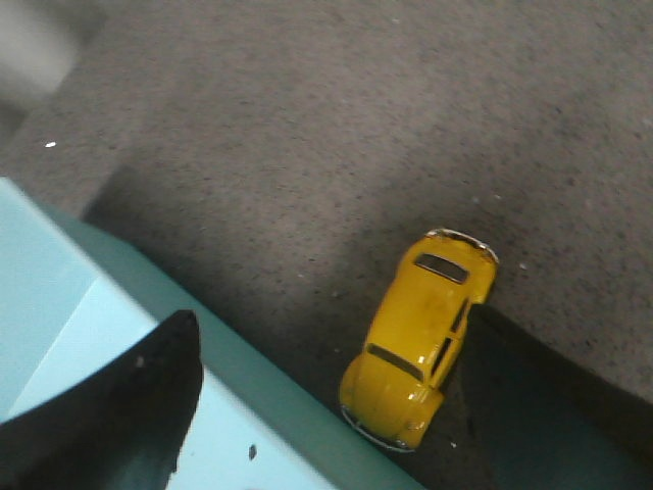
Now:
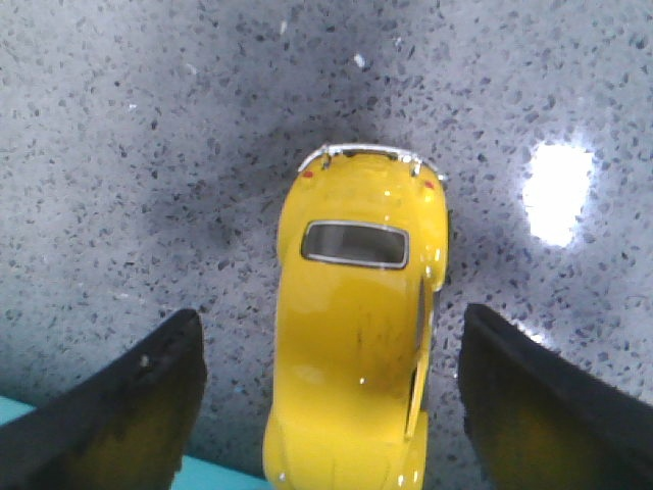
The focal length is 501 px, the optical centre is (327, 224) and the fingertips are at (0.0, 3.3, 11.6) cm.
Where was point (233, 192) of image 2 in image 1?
[383, 241]
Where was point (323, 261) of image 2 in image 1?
[422, 267]
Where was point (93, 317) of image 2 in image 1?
[278, 282]
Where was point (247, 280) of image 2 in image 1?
[370, 288]
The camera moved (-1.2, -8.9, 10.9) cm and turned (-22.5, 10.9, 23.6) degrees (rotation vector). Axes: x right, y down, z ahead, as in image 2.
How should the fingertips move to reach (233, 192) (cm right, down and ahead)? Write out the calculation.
Same point in image 1: (383, 241)
Lens distortion: small
Without the rotation = (383, 241) rotated by (22.5, -10.9, -23.6) degrees = (249, 36)
Parallax in y = 36 - 192 = -156 px
Pixels from centre = 36 - 224 = -188 px
Depth = (focal length · move down - pixels from centre · move ahead) / parallax = (501 · (-8.9) - (-188) · 10.9) / (-156) = (-4458.9 - (-2049.2)) / (-156) = -2409.7 / (-156) = 15.4 cm
Right of the camera = (x - centre x) · depth / focal length = (233 - 327) · 15.4 / 501 = -2.9 cm
Down from the camera = (y - centre y) · depth / focal length = (192 - 224) · 15.4 / 501 = -1.0 cm
Offset = (right, down, depth) - fingertips = (-2.9, -1.0, 15.4) - (0.0, 3.3, 11.6) = (-2.9, -4.3, 3.8) cm
Between the fingers? no
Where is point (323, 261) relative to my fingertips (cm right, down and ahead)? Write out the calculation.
Same point in image 1: (422, 267)
Lens distortion: small
Without the rotation = (422, 267) rotated by (22.5, -10.9, -23.6) degrees = (297, 47)
Parallax in y = 47 - 261 = -214 px
Pixels from centre = 47 - 224 = -177 px
Depth = (focal length · move down - pixels from centre · move ahead) / parallax = (501 · (-8.9) - (-177) · 10.9) / (-214) = (-4458.9 - (-1929.3)) / (-214) = -2529.6 / (-214) = 11.8 cm
Right of the camera = (x - centre x) · depth / focal length = (323 - 327) · 11.8 / 501 = -0.1 cm
Down from the camera = (y - centre y) · depth / focal length = (261 - 224) · 11.8 / 501 = 0.9 cm
Offset = (right, down, depth) - fingertips = (-0.1, 0.9, 11.8) - (0.0, 3.3, 11.6) = (-0.1, -2.4, 0.2) cm
Between the fingers? no
